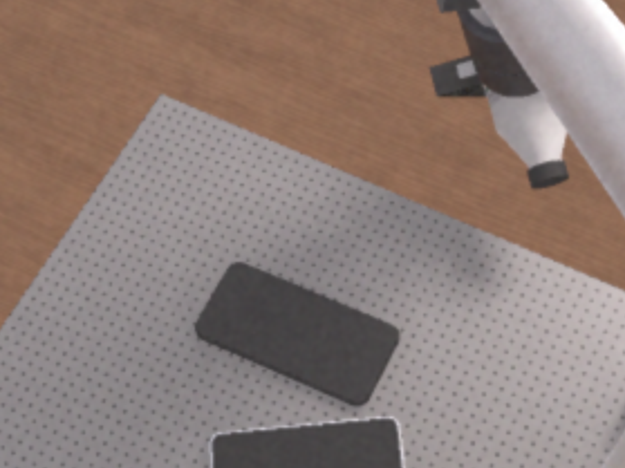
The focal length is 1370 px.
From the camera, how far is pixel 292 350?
109.2 cm

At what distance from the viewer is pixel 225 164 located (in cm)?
119.2

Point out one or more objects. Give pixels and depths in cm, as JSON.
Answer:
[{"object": "phone", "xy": [299, 334], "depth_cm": 109.8}]

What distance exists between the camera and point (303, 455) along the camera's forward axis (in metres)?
1.05

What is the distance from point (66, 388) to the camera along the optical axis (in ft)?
3.59
